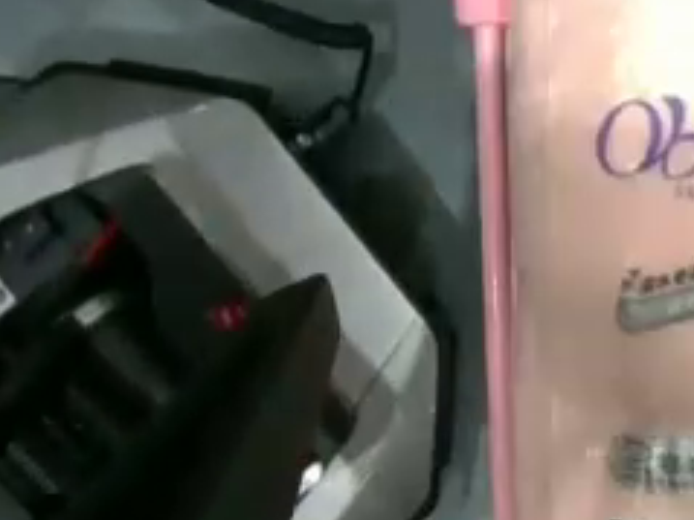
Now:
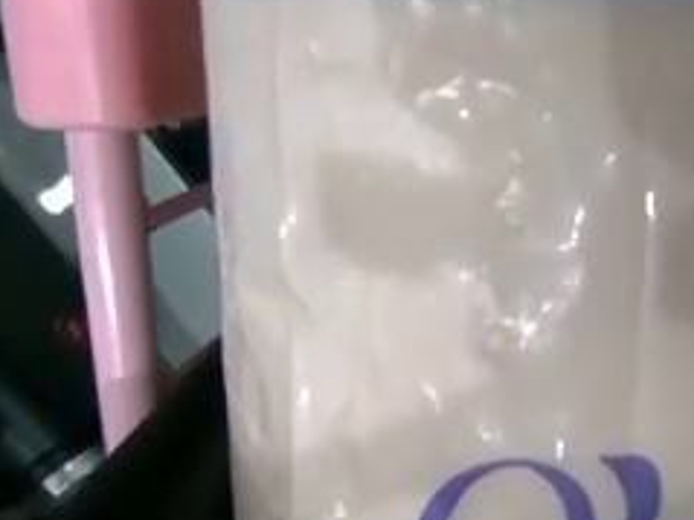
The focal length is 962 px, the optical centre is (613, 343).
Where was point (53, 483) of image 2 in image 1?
hidden
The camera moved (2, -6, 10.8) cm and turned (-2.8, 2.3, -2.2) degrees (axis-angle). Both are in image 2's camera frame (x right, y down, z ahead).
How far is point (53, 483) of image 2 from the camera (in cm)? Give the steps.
Match in image 1: hidden, so can't triangulate
Depth: about 68.0 cm
